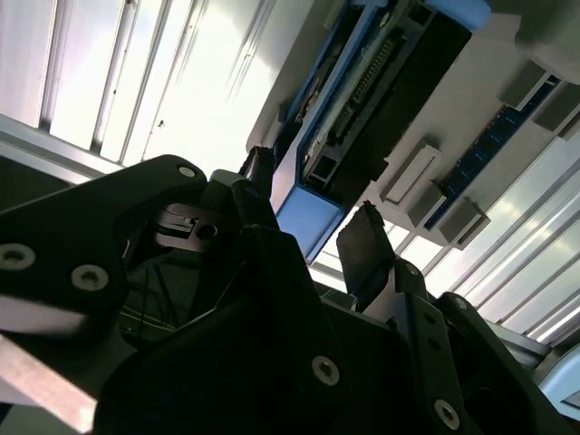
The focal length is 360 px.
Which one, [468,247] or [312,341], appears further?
[468,247]

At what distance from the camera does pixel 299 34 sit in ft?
0.795

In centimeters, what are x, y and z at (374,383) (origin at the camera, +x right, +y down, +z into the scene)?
(1.8, 3.5, 7.5)

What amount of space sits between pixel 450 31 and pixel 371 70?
0.025 meters

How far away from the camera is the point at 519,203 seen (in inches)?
12.40

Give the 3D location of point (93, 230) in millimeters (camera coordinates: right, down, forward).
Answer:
(-38, 3, 71)

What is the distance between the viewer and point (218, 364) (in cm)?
6.5

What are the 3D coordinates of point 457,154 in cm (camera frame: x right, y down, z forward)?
(13.4, -4.9, 28.3)

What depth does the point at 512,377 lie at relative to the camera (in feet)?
0.293

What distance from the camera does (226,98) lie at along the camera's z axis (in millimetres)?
269

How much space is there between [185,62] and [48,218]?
0.219m

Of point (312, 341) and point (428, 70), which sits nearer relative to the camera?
point (312, 341)

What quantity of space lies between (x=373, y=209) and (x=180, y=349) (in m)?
0.104

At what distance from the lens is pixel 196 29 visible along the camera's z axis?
0.244 metres

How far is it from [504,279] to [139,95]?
1.238 feet

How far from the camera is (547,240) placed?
335 millimetres

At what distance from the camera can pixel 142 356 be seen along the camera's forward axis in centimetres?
6.0

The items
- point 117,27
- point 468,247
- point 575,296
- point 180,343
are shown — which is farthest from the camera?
point 575,296

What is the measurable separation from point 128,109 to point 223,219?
21.4 centimetres

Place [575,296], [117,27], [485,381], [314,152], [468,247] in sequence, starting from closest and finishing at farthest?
[485,381]
[314,152]
[117,27]
[468,247]
[575,296]

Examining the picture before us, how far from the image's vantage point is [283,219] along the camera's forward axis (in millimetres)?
136

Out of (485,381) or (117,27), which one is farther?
(117,27)

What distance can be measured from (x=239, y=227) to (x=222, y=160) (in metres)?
0.205
